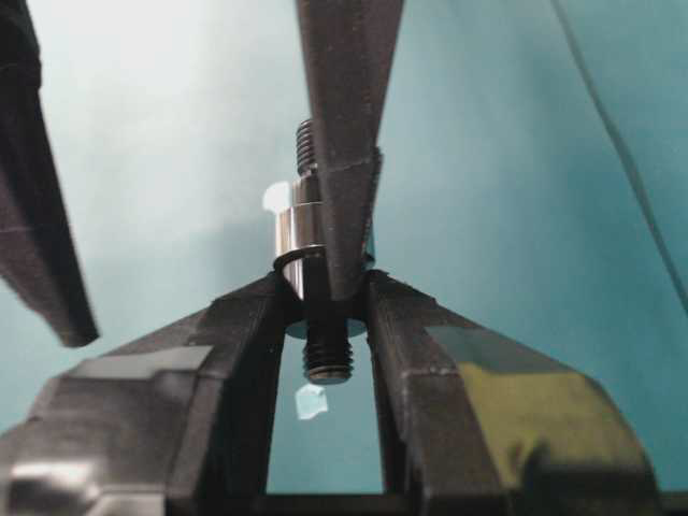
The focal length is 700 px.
distance from camera to the dark threaded shaft near column 325, row 346? Reply in plain English. Answer: 153 mm from the camera.
The point at column 564, row 233 vs the silvery washer near column 292, row 228, which is nearer the lens? Reply in plain English. Answer: The silvery washer near column 292, row 228 is nearer the lens.
Estimate depth: the point at column 670, row 119. Reply in plain English. Answer: It's roughly 327 mm from the lens.
what is distance of the point at column 106, row 243 to the camera
Reply in plain English. Answer: Close to 327 mm.
If I'm looking through this camera, how far away is the point at column 197, row 396? Reply in plain English. Answer: Its depth is about 76 mm.
Find the depth of the point at column 276, row 133. Reply in plain English. Answer: Depth: 347 mm.
I want to know how far the point at column 156, row 301 is from the camera. Reply in plain English. Answer: I'd estimate 310 mm.
